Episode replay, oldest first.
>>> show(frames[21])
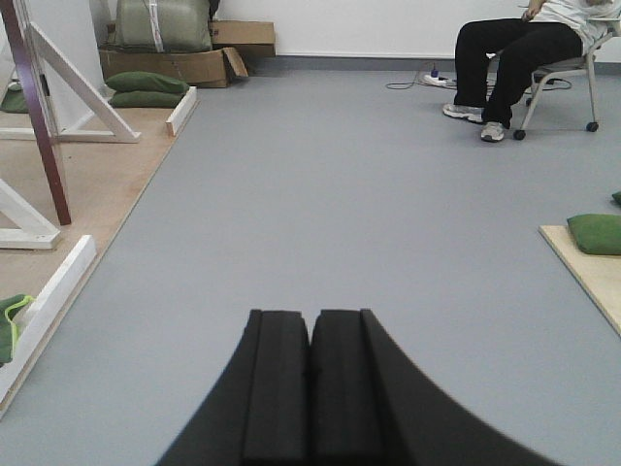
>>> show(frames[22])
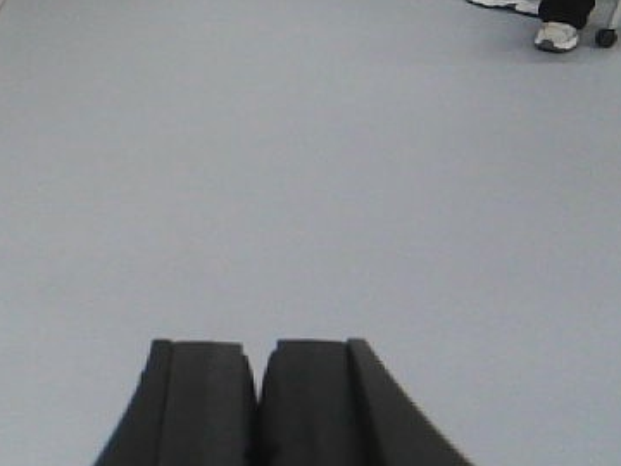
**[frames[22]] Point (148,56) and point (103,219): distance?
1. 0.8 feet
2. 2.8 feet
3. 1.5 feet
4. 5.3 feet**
2

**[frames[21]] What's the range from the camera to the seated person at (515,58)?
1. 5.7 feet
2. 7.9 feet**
2

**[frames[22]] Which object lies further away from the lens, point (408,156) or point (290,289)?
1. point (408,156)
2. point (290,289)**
1

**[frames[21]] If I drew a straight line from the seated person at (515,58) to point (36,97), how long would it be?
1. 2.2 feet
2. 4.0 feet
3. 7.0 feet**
3

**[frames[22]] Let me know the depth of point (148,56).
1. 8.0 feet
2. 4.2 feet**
1

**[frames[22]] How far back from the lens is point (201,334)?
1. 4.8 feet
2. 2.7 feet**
1

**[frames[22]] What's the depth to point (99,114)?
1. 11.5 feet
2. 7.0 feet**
2

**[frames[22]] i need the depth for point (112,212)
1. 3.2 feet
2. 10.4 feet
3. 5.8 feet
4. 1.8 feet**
3

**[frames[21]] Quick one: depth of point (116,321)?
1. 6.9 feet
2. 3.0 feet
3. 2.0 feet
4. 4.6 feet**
4

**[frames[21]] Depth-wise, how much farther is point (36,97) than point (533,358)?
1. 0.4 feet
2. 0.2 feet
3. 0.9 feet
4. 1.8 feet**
3

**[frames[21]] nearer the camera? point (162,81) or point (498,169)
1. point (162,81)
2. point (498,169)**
2

